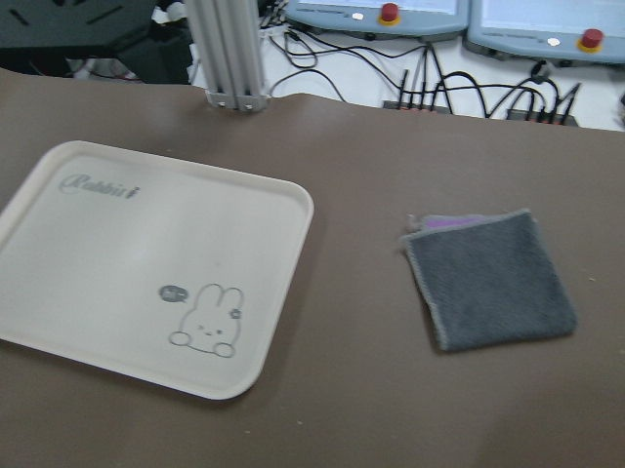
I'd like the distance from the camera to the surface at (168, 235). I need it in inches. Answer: 17.7 inches
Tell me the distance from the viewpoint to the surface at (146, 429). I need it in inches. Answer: 14.2 inches
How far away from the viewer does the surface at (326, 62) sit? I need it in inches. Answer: 28.5 inches
